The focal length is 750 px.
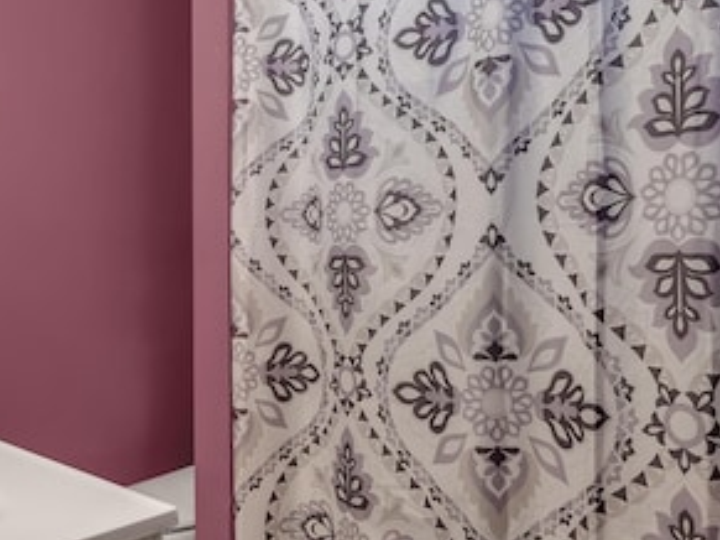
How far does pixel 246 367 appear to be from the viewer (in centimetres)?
141

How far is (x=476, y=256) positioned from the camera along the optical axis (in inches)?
43.7

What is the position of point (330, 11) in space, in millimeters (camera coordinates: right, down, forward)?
(-54, -446, 1264)

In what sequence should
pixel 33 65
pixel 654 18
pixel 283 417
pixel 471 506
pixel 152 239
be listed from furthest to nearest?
pixel 152 239 > pixel 33 65 > pixel 283 417 > pixel 471 506 > pixel 654 18

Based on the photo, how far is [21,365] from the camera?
169cm

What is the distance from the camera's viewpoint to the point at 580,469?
3.36 feet

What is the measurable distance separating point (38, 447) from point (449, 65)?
1.31 meters

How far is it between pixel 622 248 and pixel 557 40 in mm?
289

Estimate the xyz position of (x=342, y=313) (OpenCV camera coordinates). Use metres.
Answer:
(-0.03, 0.07, 1.27)

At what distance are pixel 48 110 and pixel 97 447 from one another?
0.85m

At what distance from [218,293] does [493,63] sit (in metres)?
0.71

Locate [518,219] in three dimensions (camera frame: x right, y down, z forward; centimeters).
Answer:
(22, -7, 108)

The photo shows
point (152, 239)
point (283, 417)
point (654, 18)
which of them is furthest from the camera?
point (152, 239)

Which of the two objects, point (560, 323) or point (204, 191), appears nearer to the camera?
point (560, 323)

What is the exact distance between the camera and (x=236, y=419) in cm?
144

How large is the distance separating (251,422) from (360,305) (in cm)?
34

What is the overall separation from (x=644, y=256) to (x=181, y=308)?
1409mm

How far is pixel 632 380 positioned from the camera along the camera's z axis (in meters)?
0.98

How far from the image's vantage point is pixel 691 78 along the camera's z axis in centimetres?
91

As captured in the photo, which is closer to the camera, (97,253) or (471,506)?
(471,506)

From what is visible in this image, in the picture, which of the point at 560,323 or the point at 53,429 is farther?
the point at 53,429

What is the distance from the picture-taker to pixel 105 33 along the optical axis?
5.88ft

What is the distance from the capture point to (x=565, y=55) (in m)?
1.01
